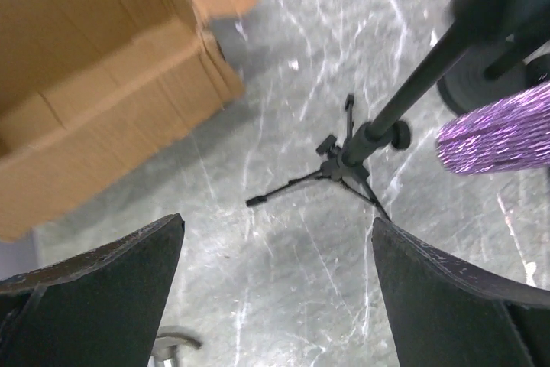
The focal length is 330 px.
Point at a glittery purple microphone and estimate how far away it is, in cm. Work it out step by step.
Position in the image: (546, 128)
Opposite edges: (521, 93), (549, 166)
Apparent size = sqrt((549 - 521)^2 + (166 - 93)^2) = 78 px
True size ≈ 3.6 cm
Distance from the camera = focal length * true size / apparent size = 330 * 3.6 / 78 = 15.2 cm
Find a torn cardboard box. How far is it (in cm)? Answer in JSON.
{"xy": [101, 74], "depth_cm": 37.8}
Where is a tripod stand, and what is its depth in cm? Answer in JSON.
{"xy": [490, 19], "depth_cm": 9.8}
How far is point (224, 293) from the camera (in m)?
0.350
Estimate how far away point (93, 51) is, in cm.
36.3
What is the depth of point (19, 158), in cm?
22.7
